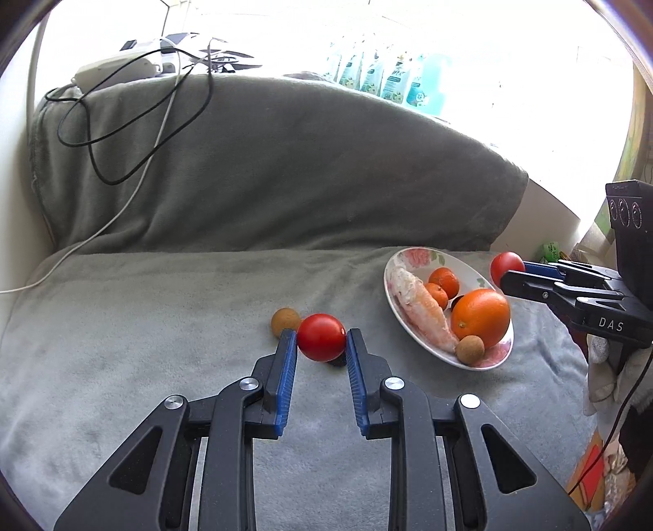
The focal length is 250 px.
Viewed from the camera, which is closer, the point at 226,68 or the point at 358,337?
the point at 358,337

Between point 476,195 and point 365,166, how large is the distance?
224mm

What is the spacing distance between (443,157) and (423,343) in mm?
259

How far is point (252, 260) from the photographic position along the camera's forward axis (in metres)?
0.270

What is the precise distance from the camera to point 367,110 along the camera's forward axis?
0.238 metres

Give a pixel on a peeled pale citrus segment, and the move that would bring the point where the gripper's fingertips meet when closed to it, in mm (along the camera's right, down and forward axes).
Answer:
[416,298], offset (86, -10, 85)

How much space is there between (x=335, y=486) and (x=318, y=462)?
0.87 inches

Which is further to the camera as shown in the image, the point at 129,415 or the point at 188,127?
the point at 188,127

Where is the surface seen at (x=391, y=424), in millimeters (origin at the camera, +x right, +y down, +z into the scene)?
(22, 48, 66)

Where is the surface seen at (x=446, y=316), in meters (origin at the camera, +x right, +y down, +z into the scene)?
(0.146, 0.053, 0.266)

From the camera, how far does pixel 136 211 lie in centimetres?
23.8

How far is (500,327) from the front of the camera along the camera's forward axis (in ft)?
0.653

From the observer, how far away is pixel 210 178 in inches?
9.58

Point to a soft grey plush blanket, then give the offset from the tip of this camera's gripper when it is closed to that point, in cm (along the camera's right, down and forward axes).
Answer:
(163, 327), offset (-13.7, 1.4, 5.3)

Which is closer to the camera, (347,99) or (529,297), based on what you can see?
(529,297)

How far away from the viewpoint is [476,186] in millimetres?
346

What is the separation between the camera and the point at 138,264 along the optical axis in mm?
222

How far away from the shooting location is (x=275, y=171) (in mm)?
262

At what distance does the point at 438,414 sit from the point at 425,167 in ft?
1.061
